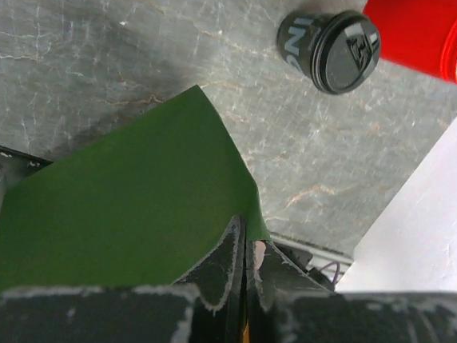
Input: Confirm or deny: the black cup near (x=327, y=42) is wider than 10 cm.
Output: no
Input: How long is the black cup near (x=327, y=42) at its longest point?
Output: around 11.5 cm
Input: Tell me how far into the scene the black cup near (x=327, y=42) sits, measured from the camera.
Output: around 35.0 cm
